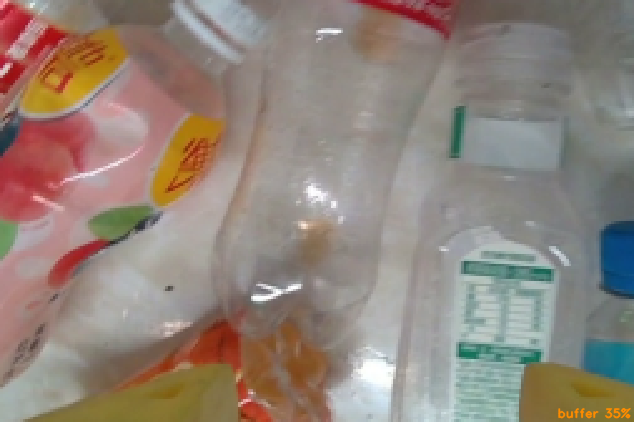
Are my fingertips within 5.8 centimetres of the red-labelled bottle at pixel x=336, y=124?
no

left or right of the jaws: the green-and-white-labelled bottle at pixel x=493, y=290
right

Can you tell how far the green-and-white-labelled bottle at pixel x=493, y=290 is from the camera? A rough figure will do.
about 17 centimetres

